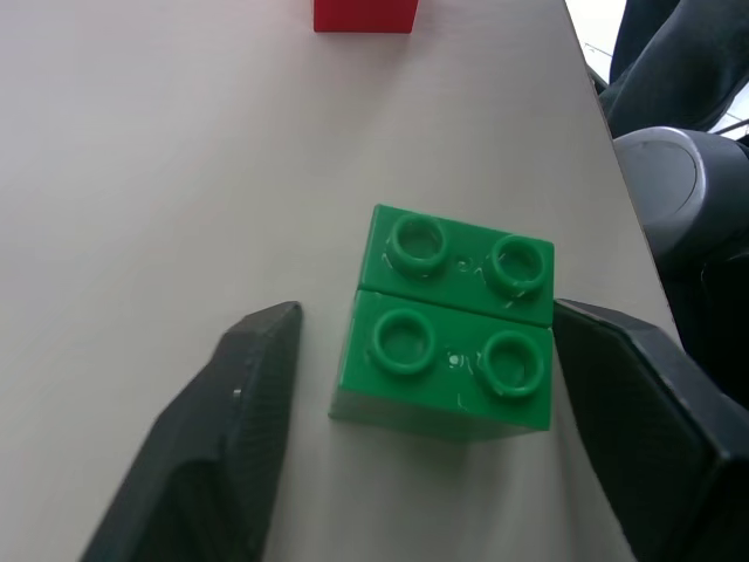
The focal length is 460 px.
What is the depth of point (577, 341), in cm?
9.1
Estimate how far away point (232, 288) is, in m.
0.103
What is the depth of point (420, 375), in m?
0.076
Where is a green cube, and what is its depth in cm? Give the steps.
Pixel: (451, 342)
Edge pixels: (344, 352), (551, 395)
Apparent size = sqrt((551 - 344)**2 + (395 - 352)**2) = 211 px
Real size ~ 3.4 cm
Depth = focal length * real size / apparent size = 460 * 3.4 / 211 = 7.4 cm
